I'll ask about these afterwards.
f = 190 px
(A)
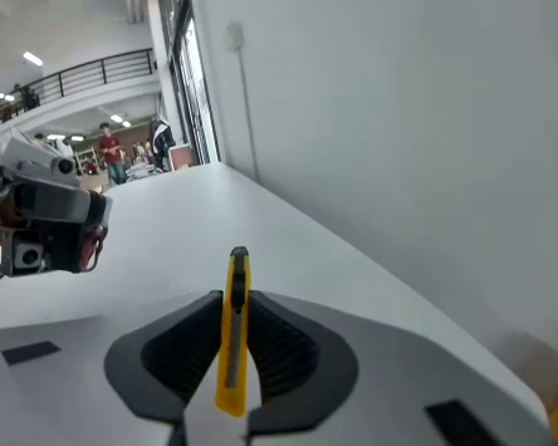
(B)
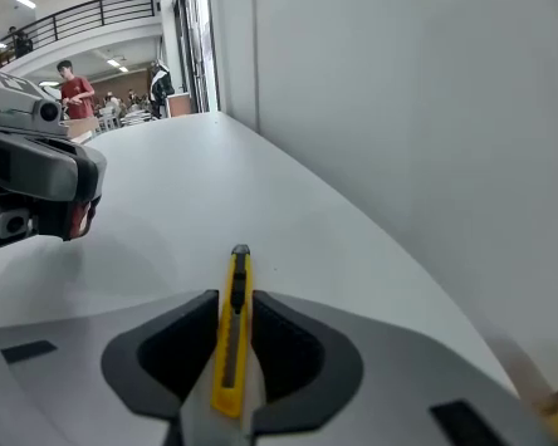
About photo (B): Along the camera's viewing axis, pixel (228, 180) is 32.6 centimetres out.
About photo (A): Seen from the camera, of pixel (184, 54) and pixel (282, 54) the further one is pixel (184, 54).
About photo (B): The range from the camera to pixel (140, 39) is 266.6 centimetres.
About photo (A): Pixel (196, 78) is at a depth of 184.3 centimetres.
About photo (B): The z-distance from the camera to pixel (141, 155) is 41.4 centimetres.
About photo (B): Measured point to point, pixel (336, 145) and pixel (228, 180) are 25.4 centimetres apart.
